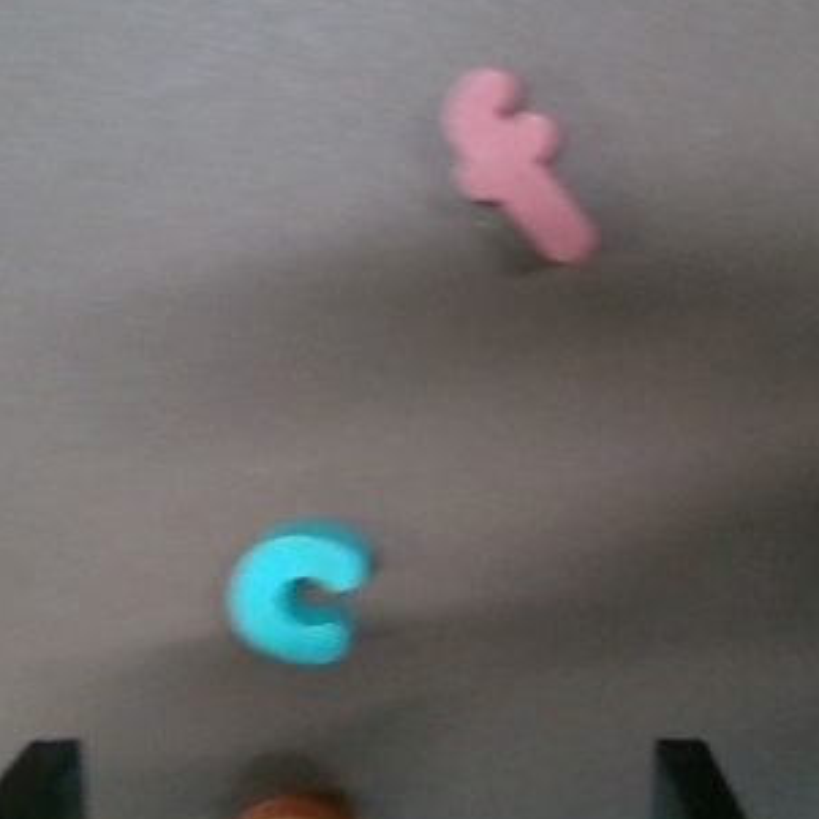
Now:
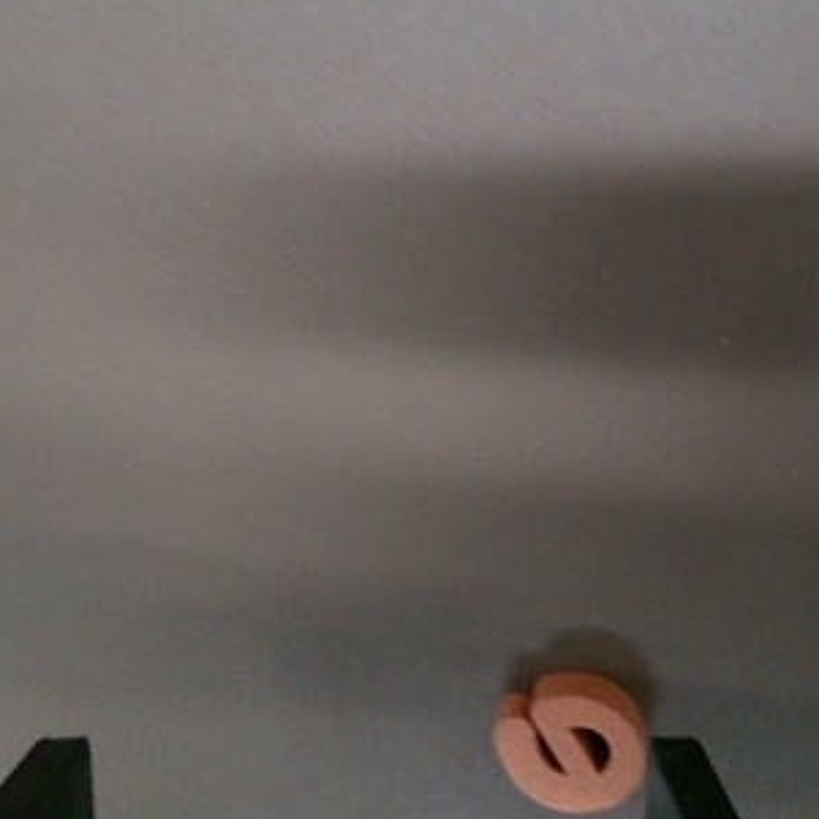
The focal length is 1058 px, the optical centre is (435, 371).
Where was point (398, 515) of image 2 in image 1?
[57, 712]
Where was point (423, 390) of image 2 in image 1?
[32, 596]
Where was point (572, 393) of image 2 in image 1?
[153, 554]
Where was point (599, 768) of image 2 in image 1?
out of view
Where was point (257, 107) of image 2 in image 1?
out of view
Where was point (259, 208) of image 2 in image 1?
out of view
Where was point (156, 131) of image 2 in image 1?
out of view
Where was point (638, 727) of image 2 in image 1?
out of view
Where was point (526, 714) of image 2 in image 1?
out of view
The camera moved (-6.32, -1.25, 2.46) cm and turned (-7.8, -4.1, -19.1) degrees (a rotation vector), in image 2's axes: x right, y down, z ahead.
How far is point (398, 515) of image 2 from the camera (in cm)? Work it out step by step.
Same point in image 1: (57, 712)
Lens distortion: small
Corrected for the turn = (57, 712) rotated by (7.8, 4.1, 19.1) degrees = (85, 434)
Shift in x = 85 - 398 = -313 px
Pixels from centre = 85 - 435 = -350 px
Depth = (focal length · move right - pixels from centre · move ahead) / shift = (1058 · (-6.32) - (-350) · 2.46) / (-313) = (-6686.56 - (-861)) / (-313) = -5825.56 / (-313) = 18.6 cm
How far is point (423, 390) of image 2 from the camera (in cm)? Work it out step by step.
Same point in image 1: (32, 596)
Lens distortion: small
Corrected for the turn = (32, 596) rotated by (7.8, 4.1, 19.1) degrees = (93, 322)
Shift in x = 93 - 423 = -330 px
Pixels from centre = 93 - 435 = -342 px
Depth = (focal length · move right - pixels from centre · move ahead) / shift = (1058 · (-6.32) - (-342) · 2.46) / (-330) = (-6686.56 - (-841.32)) / (-330) = -5845.24 / (-330) = 17.7 cm
